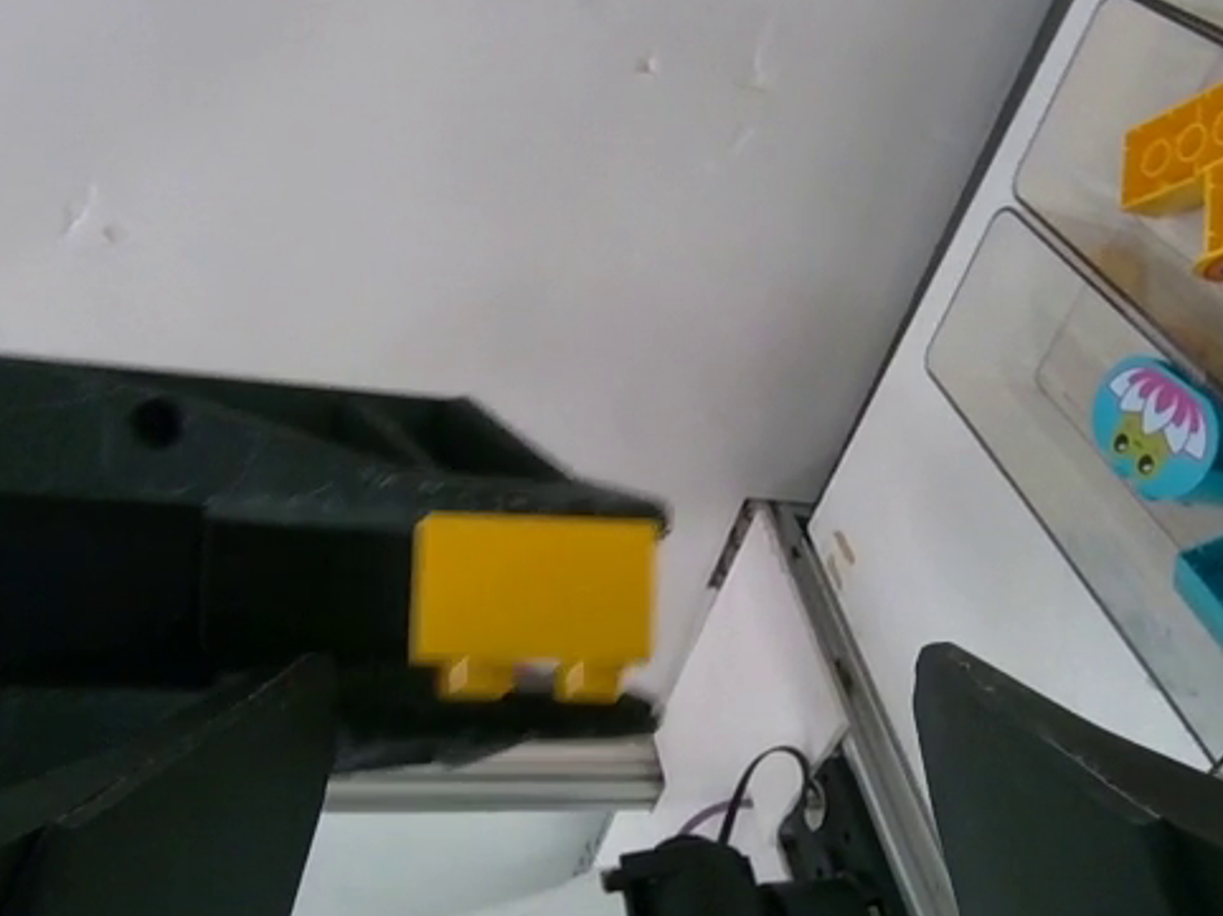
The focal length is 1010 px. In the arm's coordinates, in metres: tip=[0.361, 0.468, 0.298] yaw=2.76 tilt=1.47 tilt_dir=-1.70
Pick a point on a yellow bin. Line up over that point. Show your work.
Yellow bin: pixel (1079, 105)
Spot straight below the gripper: (624, 666)
Gap right in the image ≈ -0.098 m (as if seen from straight overhead; perspective puts the point's pixel right of the landing spot)
Gap up in the image ≈ 0.315 m
Image right, in the arm's axes = (cos(yaw), sin(yaw)) = (cos(2.76), sin(2.76)) = (-0.928, 0.372)
Image up, in the arm's axes = (-sin(yaw), cos(yaw)) = (-0.372, -0.928)
Move = gap right · image right + gap up · image up = -0.098 · (-0.928, 0.372) + 0.315 · (-0.372, -0.928) = (-0.026, -0.329) m
New position = tip + move = (0.361, 0.468) + (-0.026, -0.329) = (0.335, 0.139) m
Distance to move = √((-0.026)² + (-0.329)²) = 0.330 m
Already lined up (within 0.02 m)? 0.330 ≥ 0.02, so no
